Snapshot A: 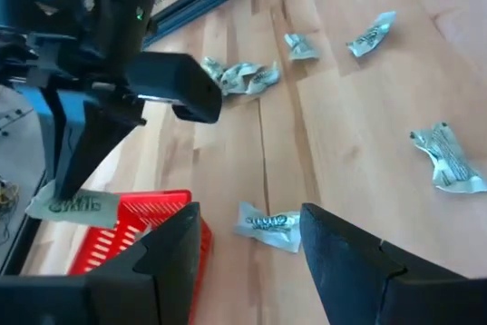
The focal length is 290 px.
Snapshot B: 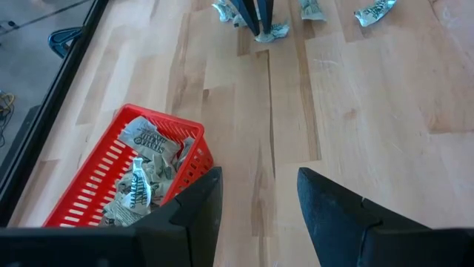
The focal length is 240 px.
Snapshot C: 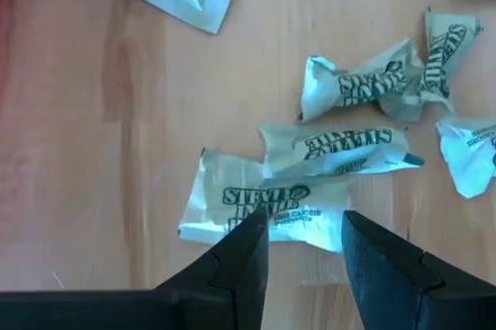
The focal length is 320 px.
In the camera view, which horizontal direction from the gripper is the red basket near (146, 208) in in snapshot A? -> left
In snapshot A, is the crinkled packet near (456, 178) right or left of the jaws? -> right
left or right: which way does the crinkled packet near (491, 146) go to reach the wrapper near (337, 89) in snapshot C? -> left
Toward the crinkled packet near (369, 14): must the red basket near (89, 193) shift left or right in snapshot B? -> right
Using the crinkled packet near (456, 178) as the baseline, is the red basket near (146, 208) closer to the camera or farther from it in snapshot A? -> farther
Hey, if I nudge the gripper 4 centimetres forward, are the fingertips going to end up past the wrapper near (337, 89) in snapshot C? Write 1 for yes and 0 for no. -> 1
